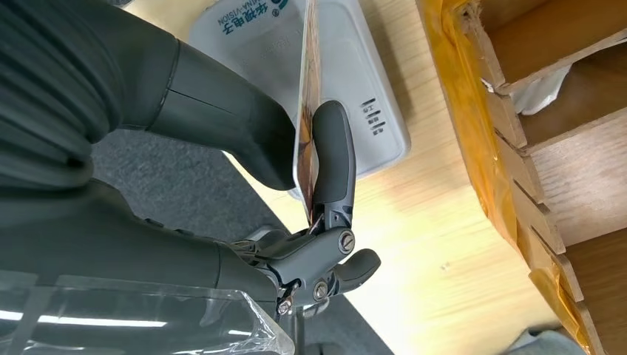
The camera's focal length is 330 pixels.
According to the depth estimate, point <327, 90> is 19.5 cm from the camera.
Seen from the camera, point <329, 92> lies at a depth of 19.6 cm.
